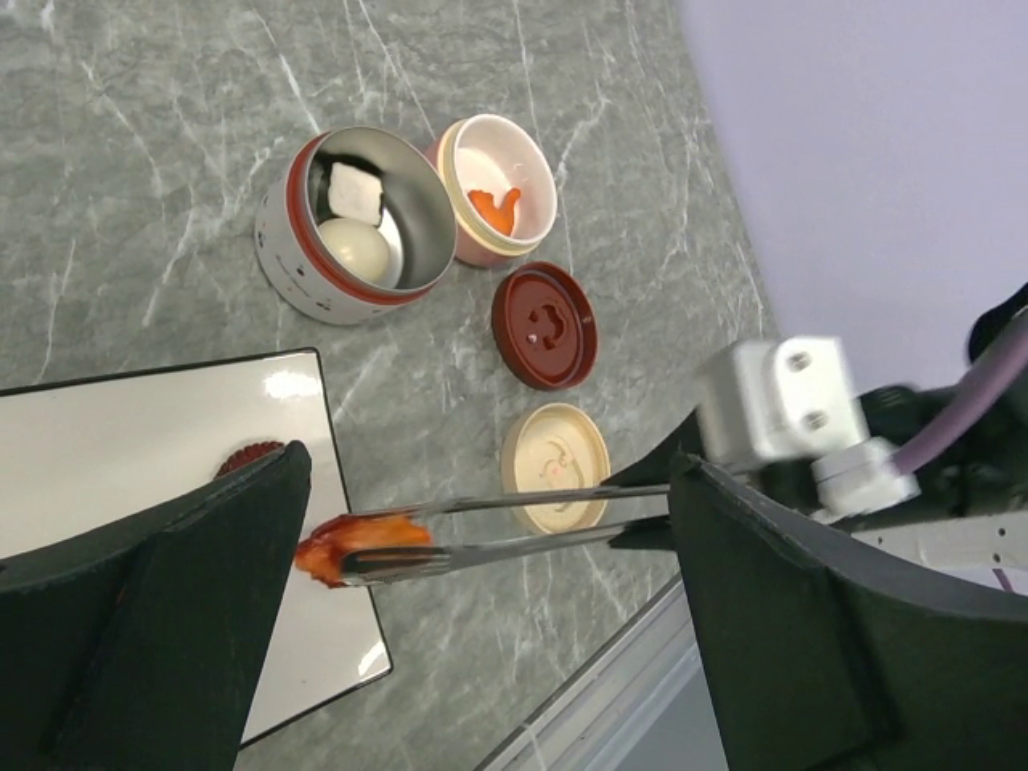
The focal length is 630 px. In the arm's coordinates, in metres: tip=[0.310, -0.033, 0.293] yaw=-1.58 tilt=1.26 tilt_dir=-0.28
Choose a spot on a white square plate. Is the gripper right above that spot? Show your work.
White square plate: at (93, 450)
Spot straight below the gripper: (185, 522)
Error right in the image ≈ -0.052 m
Error up in the image ≈ 0.033 m
Image right, in the arm's axes = (cos(yaw), sin(yaw)) = (cos(-1.58), sin(-1.58)) = (-0.009, -1.000)
Image up, in the arm's axes = (-sin(yaw), cos(yaw)) = (1.000, -0.009)
Move = error right × image right + error up × image up = -0.052 × (-0.009, -1.000) + 0.033 × (1.000, -0.009) = (0.033, 0.052) m
New position = tip + move = (0.310, -0.033) + (0.033, 0.052) = (0.343, 0.019) m
Distance to move = √(0.033² + 0.052²) = 0.062 m
Lined up (within 0.02 m)? 0.062 ≥ 0.02, so no
